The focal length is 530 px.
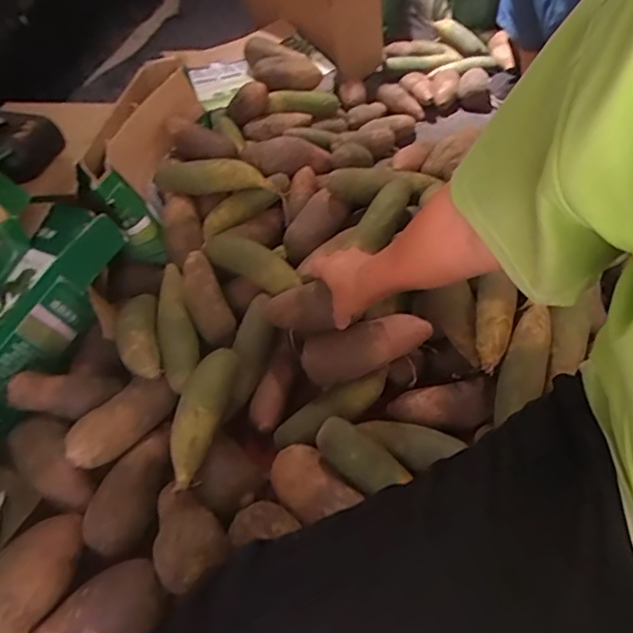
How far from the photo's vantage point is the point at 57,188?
998 millimetres

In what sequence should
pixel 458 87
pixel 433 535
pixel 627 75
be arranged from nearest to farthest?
pixel 627 75 < pixel 433 535 < pixel 458 87

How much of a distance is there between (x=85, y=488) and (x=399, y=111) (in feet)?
3.600

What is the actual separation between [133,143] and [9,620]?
75.4cm

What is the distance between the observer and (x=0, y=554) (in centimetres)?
62.1

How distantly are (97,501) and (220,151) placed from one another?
677 millimetres

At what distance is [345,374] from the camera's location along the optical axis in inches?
28.54

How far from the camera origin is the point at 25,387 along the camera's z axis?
723 millimetres

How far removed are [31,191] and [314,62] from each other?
2.440 feet

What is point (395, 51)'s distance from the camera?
5.258ft

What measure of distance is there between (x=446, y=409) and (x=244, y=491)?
28.3 centimetres

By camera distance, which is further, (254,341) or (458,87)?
(458,87)

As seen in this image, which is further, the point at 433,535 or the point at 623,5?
the point at 433,535

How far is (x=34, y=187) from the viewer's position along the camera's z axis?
0.971m

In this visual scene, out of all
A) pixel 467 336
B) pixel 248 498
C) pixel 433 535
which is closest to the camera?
pixel 433 535

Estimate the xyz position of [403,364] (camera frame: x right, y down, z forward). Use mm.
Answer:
(125, 68, 764)

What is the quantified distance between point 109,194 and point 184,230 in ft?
0.462

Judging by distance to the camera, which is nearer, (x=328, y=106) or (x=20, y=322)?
(x=20, y=322)

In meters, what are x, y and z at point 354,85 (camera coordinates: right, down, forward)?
(0.098, -0.592, 1.359)

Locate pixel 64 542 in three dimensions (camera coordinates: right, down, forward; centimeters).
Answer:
(-29.0, 26.1, 63.2)

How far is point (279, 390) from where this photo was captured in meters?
0.762

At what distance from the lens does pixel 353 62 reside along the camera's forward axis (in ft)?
4.800

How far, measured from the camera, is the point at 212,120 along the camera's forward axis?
1.171 m
